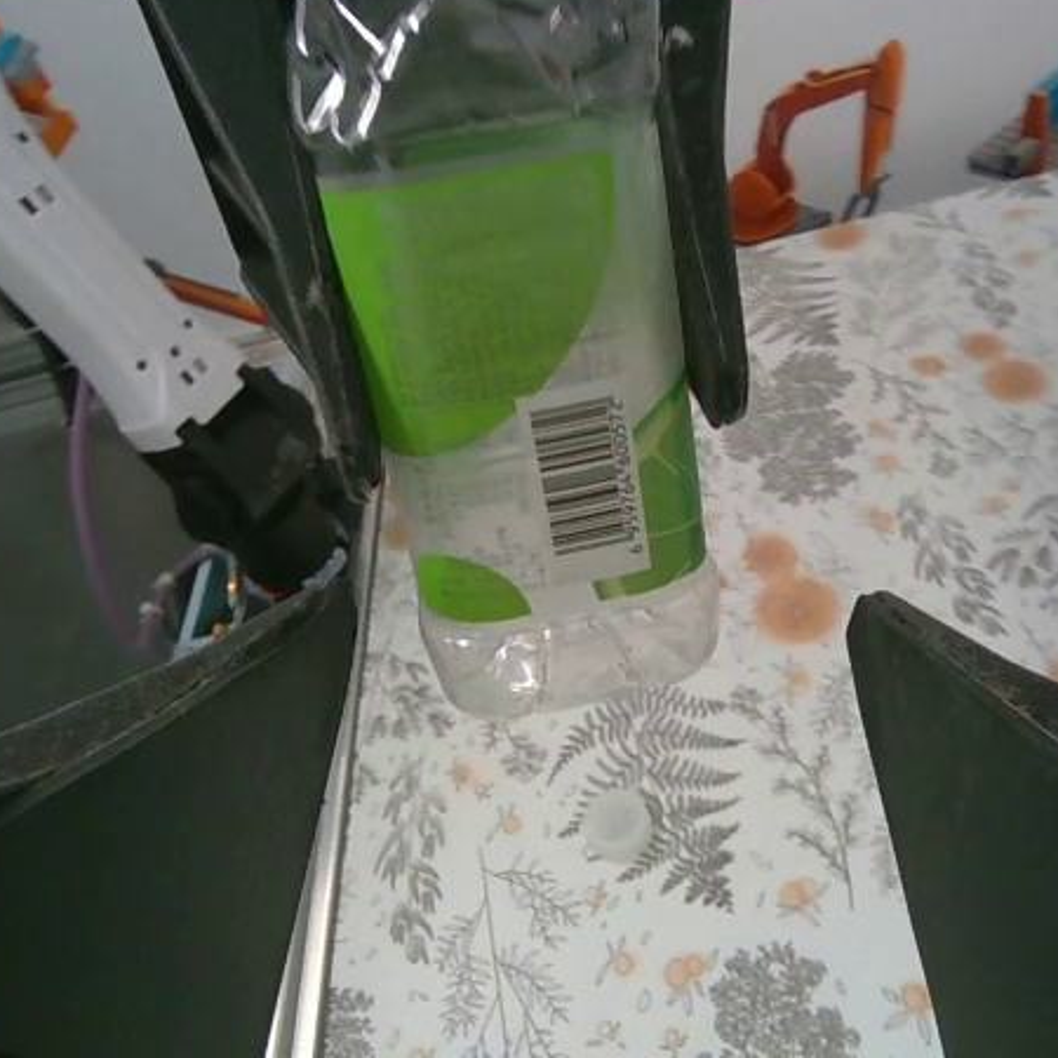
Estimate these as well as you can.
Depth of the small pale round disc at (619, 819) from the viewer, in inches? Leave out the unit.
17.6
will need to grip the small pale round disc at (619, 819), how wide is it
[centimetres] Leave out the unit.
3.5
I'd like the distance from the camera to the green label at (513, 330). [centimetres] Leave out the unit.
13.8
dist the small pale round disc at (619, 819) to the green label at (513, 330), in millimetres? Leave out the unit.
361
